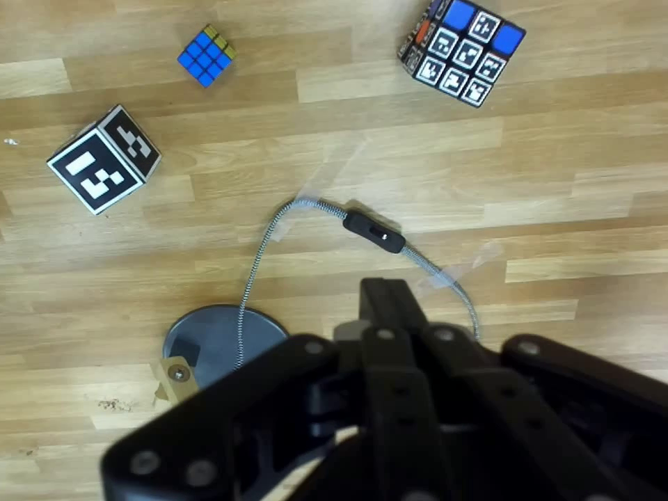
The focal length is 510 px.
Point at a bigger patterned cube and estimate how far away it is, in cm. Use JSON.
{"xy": [463, 51], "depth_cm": 34.0}
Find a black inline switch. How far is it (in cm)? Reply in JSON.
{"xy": [374, 231], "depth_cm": 46.4}
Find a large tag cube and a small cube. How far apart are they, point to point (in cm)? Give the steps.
Large tag cube: at (104, 159), depth ≈ 38.3 cm
Small cube: at (205, 56), depth ≈ 36.5 cm
Gap across the image ≈ 10.6 cm
Depth gap = 38.3 - 36.5 = 1.8 cm
Straight-line distance = √(gap across the image² + depth gap²) = √(10.6² + 1.8²) = 10.8 cm
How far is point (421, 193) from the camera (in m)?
0.456
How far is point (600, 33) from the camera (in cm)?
38.0
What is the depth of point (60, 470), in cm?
68.3
